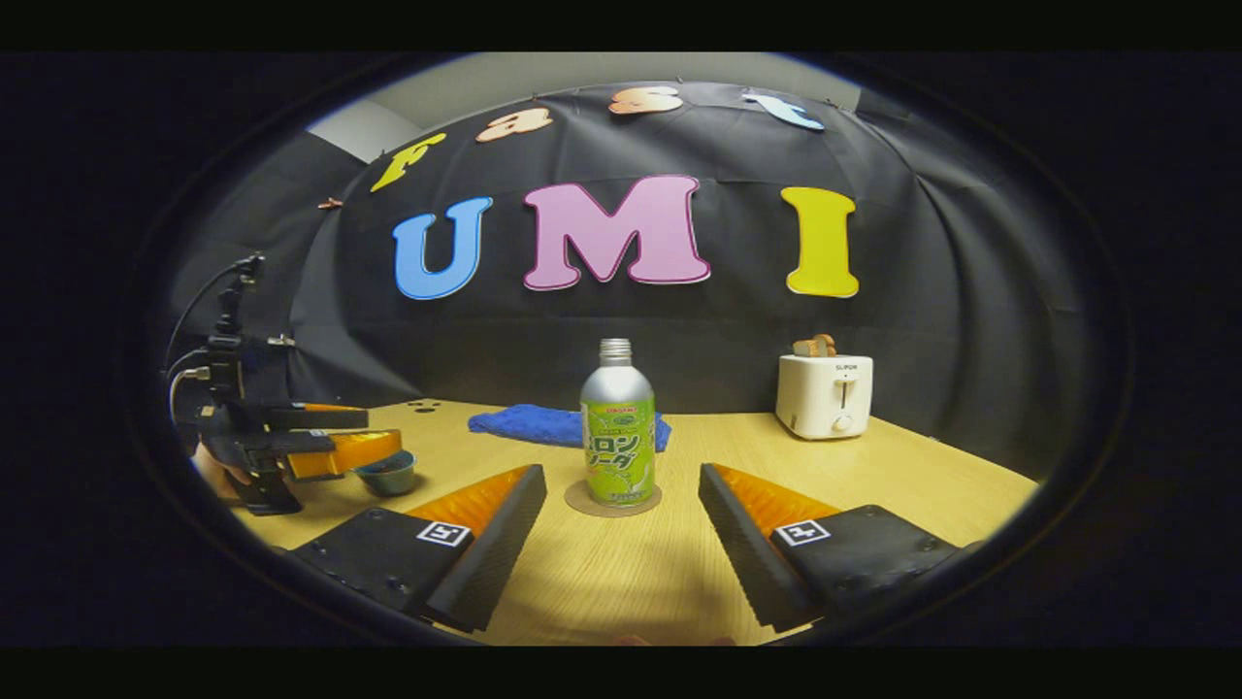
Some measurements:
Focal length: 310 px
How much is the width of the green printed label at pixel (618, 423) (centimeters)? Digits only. 6.3
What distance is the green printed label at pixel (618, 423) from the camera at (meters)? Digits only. 0.256
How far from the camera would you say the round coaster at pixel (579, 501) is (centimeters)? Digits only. 28.7
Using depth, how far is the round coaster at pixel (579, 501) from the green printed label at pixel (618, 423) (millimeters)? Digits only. 118
